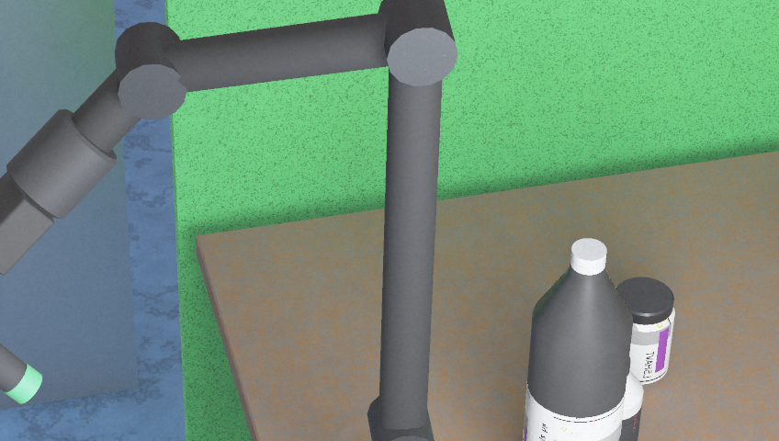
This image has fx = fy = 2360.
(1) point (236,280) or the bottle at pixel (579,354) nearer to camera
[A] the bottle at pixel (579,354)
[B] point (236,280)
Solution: A
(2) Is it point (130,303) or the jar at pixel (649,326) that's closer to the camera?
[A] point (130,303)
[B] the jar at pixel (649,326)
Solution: B
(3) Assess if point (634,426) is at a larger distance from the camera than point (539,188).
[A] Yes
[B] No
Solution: B
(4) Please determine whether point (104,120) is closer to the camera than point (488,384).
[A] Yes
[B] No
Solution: A
